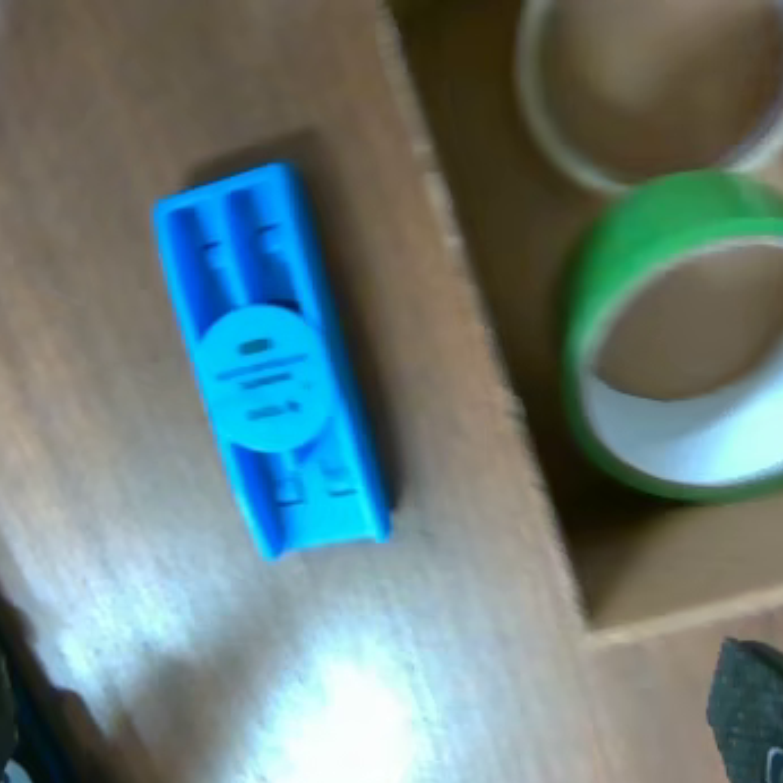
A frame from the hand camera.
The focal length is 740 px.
Would you be wrong to say the green tape roll is in neither the centre nor the right of the picture?
Yes
Which half of the picture would contain the blue plastic case at x=231, y=227, right or left, after a flip that keeps the top and bottom edges where they are?
Right
